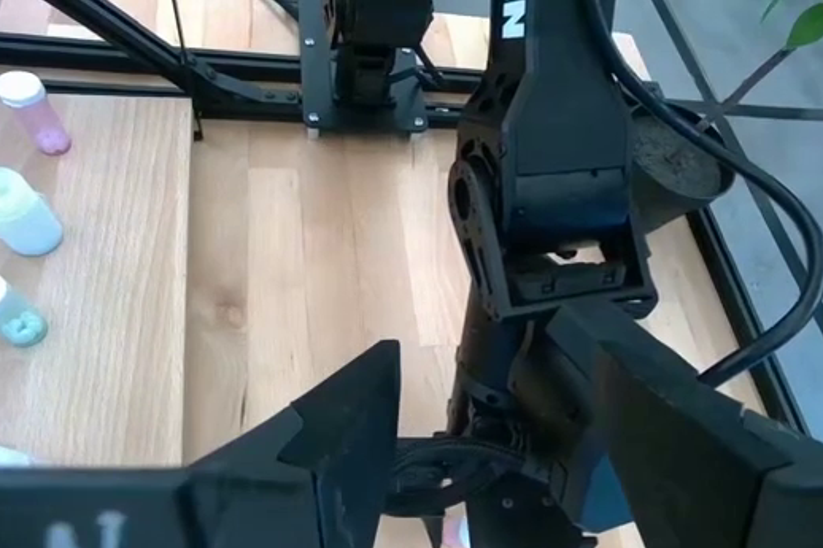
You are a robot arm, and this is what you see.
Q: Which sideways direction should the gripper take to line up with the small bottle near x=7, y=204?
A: Left.
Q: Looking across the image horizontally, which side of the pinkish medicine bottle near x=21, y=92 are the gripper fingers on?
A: Right.
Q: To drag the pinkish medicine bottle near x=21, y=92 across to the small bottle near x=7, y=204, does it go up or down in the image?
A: Down.
